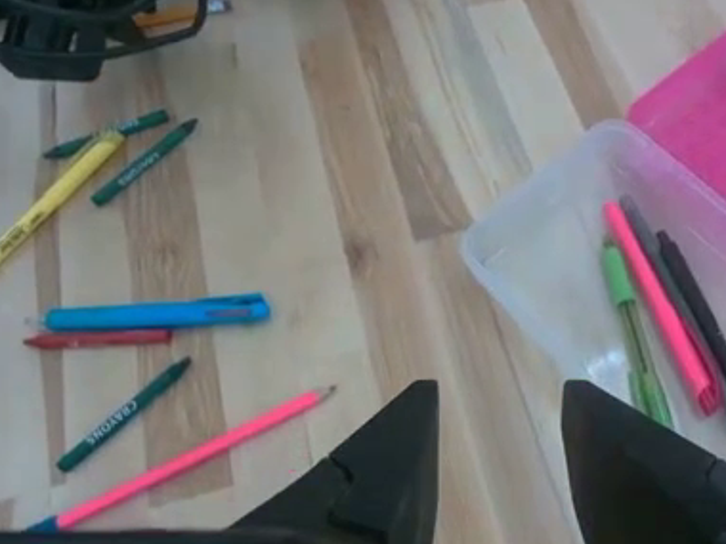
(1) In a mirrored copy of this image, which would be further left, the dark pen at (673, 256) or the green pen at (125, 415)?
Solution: the dark pen
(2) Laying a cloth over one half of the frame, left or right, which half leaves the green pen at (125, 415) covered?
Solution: left
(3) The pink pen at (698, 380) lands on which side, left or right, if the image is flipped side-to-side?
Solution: left
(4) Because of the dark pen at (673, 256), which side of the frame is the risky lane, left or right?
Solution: right
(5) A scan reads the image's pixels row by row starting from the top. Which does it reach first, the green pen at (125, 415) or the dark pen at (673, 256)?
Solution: the dark pen
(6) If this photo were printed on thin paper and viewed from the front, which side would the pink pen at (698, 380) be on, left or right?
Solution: right
